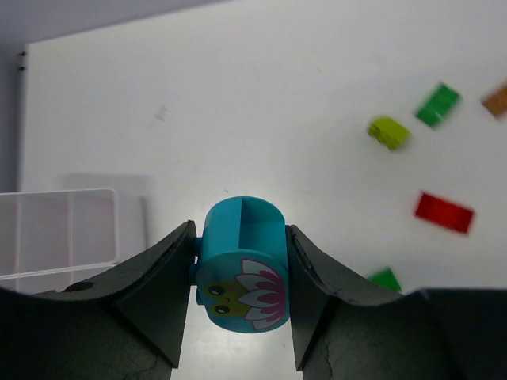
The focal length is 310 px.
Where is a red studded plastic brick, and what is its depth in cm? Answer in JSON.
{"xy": [436, 210], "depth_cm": 37.0}
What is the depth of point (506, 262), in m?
0.364
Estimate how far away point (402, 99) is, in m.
0.417
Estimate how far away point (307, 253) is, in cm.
10.3
